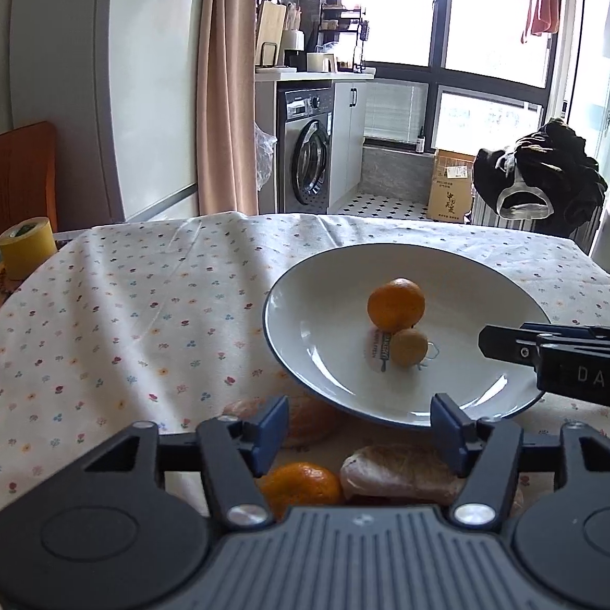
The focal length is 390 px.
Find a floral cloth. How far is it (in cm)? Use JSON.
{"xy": [141, 322], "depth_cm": 28.8}
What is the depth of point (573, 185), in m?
1.004
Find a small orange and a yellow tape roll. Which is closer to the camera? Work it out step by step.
Small orange: at (395, 303), depth ≈ 27.4 cm
Yellow tape roll: at (39, 244), depth ≈ 33.9 cm
Depths: 27.4 < 33.9
Closer to the camera: small orange
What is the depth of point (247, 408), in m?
0.210
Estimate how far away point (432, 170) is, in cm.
234.5
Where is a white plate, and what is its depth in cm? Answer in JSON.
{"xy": [320, 331], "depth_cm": 28.2}
